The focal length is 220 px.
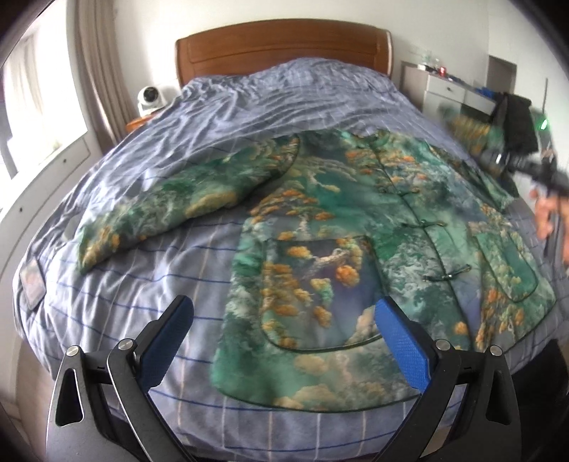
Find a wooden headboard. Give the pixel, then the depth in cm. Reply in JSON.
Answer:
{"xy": [285, 46], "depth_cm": 123.8}

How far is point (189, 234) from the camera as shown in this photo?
0.320 metres

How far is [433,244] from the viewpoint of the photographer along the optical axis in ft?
0.843

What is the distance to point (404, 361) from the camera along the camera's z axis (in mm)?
69

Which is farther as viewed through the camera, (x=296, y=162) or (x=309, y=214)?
(x=296, y=162)

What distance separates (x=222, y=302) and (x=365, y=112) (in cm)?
88.4

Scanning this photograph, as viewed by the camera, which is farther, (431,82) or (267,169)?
(431,82)

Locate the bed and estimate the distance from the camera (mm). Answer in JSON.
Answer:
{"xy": [249, 92], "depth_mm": 1127}

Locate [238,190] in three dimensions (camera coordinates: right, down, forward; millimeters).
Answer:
(-71, -71, 341)

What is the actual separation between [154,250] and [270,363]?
24.8 cm

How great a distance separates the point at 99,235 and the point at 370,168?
544mm

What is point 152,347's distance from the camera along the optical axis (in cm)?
6.6

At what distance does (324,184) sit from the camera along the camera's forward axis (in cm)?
37.0

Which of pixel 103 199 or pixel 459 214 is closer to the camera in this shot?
pixel 459 214

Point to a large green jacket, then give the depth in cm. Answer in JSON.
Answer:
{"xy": [338, 227], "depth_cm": 29.1}

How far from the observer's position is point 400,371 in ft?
0.528

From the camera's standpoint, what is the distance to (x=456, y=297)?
0.648 feet

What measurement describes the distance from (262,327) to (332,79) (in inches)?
58.00

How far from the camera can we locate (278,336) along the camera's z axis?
19.1cm

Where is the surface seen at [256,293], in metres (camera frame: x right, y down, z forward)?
(-0.028, 0.062, 0.227)
